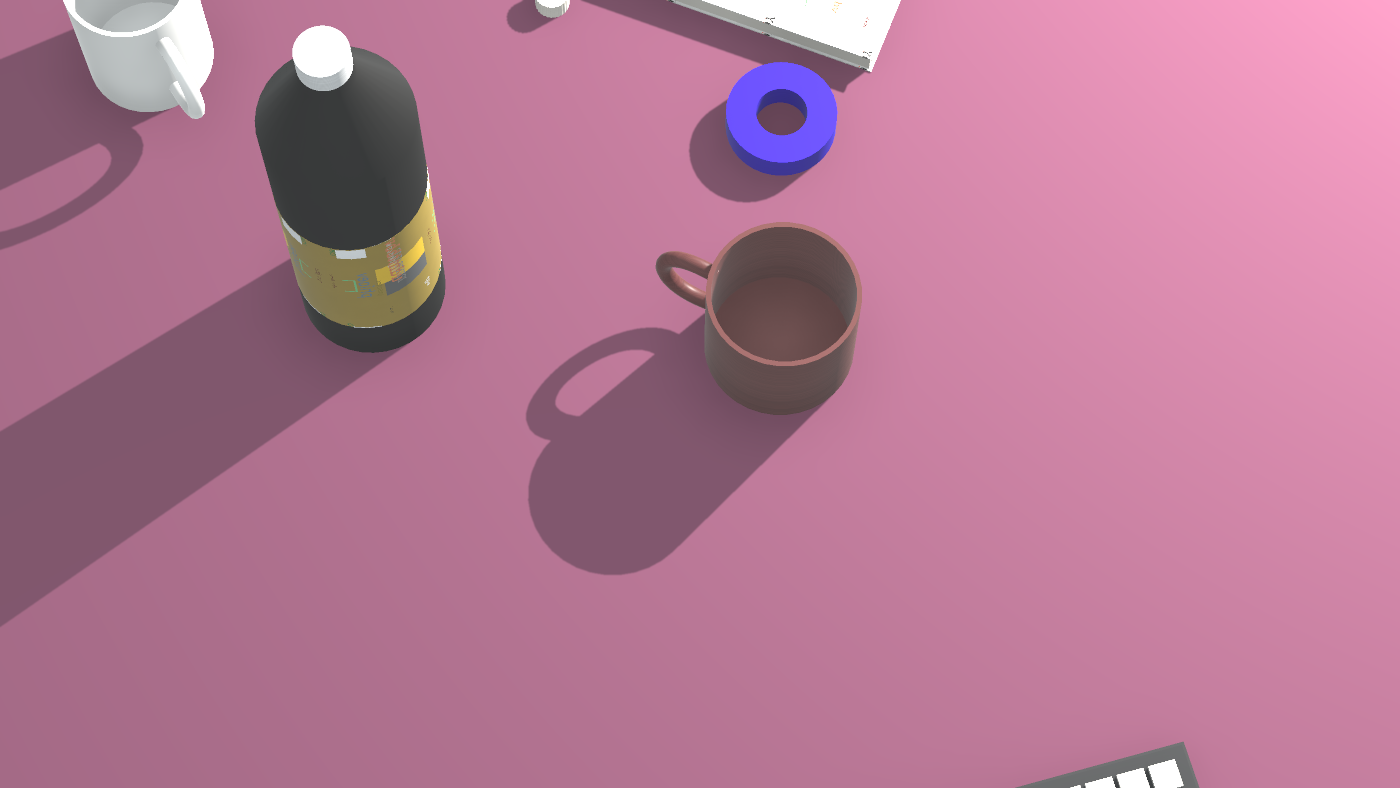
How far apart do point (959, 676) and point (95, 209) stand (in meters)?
0.602

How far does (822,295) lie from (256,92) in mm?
378

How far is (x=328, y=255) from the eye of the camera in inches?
68.81

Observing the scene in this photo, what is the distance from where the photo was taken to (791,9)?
6.398 ft

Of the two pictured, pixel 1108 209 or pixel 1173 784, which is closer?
pixel 1173 784

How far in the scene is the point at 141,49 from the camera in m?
1.861

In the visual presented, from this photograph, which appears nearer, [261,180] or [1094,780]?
[1094,780]

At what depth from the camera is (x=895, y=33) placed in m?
1.964

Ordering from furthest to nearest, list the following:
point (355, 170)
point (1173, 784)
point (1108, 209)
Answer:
point (1108, 209) → point (1173, 784) → point (355, 170)

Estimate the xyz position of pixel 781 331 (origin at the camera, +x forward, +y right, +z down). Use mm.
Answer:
(1886, 49, -38)

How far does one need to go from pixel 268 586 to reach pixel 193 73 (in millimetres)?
331

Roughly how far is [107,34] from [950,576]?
594 millimetres

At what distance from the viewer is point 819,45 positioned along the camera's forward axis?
1950mm

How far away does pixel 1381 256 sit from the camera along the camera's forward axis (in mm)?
1912

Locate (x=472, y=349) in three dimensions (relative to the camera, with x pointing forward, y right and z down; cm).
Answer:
(188.4, -13.8, -2.7)

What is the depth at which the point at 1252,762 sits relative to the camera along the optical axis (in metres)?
1.797

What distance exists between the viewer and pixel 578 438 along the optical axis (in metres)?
1.864
